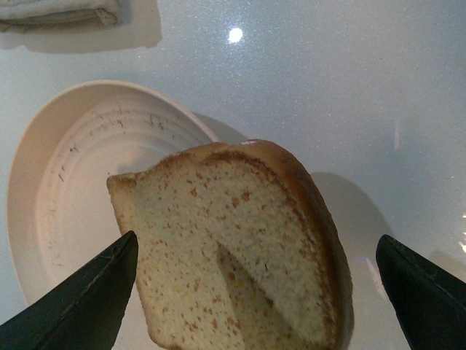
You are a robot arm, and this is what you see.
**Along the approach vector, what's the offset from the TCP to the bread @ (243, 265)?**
1.1cm

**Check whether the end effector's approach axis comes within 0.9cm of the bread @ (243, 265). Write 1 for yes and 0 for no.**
0

